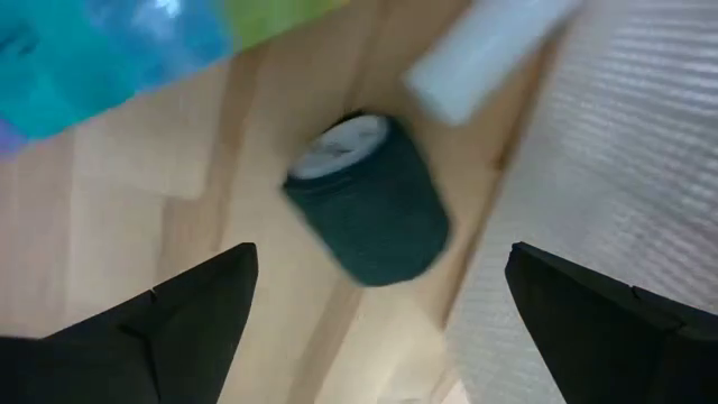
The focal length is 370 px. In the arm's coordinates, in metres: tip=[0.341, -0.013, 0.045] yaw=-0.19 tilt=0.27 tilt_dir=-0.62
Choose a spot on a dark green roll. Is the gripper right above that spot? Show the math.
Dark green roll: at (369, 213)
Where the gripper would land: (374, 231)
Gap right in the picture ≈ -0.002 m
Gap up in the picture ≈ 0.008 m
Picture right, in the arm's axes = (cos(yaw), sin(yaw)) = (cos(-0.19), sin(-0.19)) = (0.982, -0.189)
Picture up, in the arm's axes = (-sin(yaw), cos(yaw)) = (0.189, 0.982)
Move = gap right · picture right + gap up · picture up = -0.002 · (0.982, -0.189) + 0.008 · (0.189, 0.982) = (0.000, 0.008) m
Target = tip + move = (0.341, -0.013) + (0.000, 0.008) = (0.341, -0.005) m
Distance to move = √(0.000² + 0.008²) = 0.008 m
Lined up (within 0.02 m)? 0.008 < 0.02, so yes
